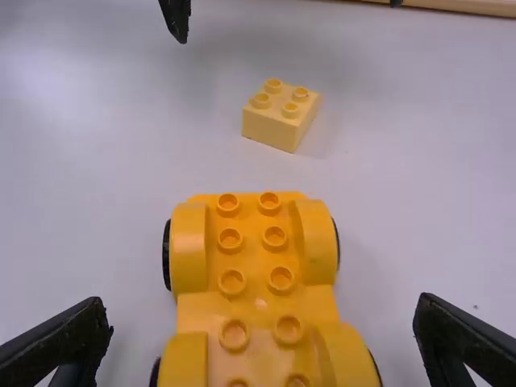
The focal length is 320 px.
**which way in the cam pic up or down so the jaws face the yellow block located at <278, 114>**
up

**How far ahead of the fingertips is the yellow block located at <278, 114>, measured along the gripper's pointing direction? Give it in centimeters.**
approximately 10.1 cm

